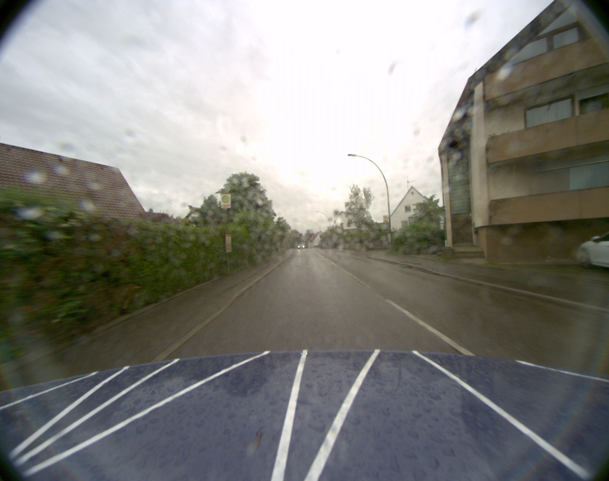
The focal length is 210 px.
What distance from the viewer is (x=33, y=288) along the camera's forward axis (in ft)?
9.22

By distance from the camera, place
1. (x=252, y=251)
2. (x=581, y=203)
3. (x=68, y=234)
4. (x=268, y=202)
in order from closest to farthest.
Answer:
(x=68, y=234), (x=581, y=203), (x=252, y=251), (x=268, y=202)

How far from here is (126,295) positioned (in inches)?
166

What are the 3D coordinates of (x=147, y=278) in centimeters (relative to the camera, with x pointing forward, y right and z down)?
(475, -352, 79)

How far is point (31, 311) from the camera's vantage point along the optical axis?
9.32 ft

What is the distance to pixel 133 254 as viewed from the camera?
4.42m

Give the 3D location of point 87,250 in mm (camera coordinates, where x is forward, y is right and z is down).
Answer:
(3515, -3582, 131)

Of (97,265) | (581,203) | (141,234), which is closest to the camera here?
(97,265)

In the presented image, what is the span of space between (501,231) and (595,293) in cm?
527

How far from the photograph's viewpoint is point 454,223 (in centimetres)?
1575

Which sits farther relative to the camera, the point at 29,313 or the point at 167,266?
the point at 167,266

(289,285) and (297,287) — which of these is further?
(289,285)

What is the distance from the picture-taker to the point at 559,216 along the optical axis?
812 cm

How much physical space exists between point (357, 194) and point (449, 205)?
34.4 meters

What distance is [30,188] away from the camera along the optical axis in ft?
41.0

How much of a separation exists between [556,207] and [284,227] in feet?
79.4

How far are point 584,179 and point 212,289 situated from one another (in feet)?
49.6

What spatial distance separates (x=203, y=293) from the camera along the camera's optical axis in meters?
7.03

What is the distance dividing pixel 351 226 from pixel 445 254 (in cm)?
5383

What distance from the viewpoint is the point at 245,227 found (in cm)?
1414

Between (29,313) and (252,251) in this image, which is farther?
(252,251)

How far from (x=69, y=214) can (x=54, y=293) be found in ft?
3.85

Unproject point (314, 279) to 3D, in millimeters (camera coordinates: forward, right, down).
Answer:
(9476, 386, 1622)
